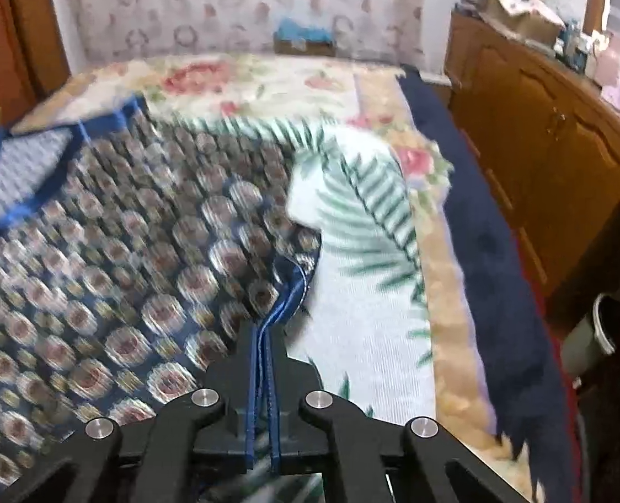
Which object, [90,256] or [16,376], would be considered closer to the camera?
[16,376]

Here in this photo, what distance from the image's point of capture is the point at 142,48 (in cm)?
166.5

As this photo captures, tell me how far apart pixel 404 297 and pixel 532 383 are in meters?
0.398

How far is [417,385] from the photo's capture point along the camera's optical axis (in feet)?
0.449

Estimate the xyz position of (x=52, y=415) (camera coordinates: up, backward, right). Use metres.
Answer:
(-0.075, -0.103, -0.108)

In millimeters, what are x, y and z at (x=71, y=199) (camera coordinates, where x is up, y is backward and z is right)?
(34, -180, -154)

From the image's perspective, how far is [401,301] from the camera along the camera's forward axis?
16.5 cm

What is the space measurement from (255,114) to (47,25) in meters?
1.746

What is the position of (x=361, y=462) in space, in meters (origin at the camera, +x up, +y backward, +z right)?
(-0.041, -0.057, 0.011)

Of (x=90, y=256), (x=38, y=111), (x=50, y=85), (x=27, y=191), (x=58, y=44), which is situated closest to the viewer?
(x=90, y=256)

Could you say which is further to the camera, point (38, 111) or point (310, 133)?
point (38, 111)

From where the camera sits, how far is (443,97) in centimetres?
180.3

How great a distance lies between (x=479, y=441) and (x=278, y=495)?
0.357m

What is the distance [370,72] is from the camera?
3.779ft

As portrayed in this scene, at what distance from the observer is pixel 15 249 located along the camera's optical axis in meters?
0.162

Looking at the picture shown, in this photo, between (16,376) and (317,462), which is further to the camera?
(16,376)

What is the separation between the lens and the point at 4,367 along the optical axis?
0.108 m

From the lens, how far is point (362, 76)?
3.635ft

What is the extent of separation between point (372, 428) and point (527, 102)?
1.456 m

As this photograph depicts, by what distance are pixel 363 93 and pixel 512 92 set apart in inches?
29.25

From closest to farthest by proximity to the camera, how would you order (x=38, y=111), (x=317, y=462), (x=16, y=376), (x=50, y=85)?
(x=317, y=462), (x=16, y=376), (x=38, y=111), (x=50, y=85)

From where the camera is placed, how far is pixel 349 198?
214 mm

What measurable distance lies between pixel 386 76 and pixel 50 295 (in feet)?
4.214
